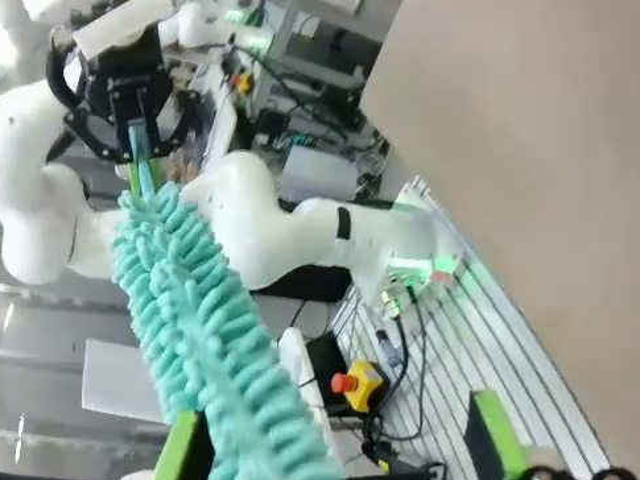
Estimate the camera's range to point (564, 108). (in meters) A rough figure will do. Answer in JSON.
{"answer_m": 0.44}
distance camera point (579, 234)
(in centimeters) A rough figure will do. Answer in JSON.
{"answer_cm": 41}
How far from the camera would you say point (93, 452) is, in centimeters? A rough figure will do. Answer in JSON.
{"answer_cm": 226}
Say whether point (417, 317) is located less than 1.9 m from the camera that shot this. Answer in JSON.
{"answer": true}
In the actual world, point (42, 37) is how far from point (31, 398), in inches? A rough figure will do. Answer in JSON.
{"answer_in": 117}
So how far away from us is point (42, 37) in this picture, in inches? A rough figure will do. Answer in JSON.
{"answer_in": 134}
